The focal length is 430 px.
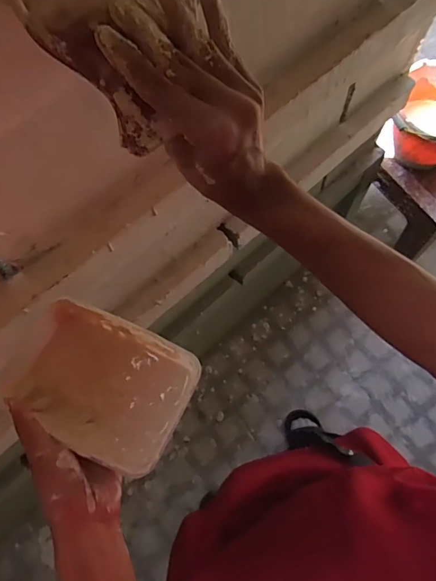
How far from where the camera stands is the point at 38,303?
0.483m

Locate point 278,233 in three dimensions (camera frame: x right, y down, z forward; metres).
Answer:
(0.052, -0.049, 0.359)

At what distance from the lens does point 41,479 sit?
14.21 inches

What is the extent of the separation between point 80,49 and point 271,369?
4.553 ft

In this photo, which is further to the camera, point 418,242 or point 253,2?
point 418,242

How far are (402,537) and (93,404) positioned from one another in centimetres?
28.2

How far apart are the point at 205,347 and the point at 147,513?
1.796ft

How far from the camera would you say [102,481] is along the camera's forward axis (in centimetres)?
39.6

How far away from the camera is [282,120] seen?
0.544m

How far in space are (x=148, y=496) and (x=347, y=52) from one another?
1.365 meters

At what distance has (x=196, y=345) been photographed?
151.2cm

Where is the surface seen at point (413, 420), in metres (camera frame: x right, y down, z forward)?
(0.654, 0.430, 1.435)

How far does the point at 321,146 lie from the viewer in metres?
0.816

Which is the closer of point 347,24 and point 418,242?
point 347,24

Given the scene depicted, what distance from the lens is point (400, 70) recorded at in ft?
2.677

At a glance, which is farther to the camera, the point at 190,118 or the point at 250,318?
the point at 250,318

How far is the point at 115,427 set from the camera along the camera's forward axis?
41.2cm

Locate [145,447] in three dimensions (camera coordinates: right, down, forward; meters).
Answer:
(-0.065, 0.140, 0.396)

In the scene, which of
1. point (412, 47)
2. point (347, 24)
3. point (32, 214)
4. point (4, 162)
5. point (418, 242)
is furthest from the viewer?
point (418, 242)

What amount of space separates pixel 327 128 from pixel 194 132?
616 mm

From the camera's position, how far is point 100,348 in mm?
438

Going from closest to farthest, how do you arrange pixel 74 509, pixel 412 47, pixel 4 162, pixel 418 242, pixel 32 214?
pixel 74 509, pixel 4 162, pixel 32 214, pixel 412 47, pixel 418 242

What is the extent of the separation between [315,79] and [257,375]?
114.2 centimetres
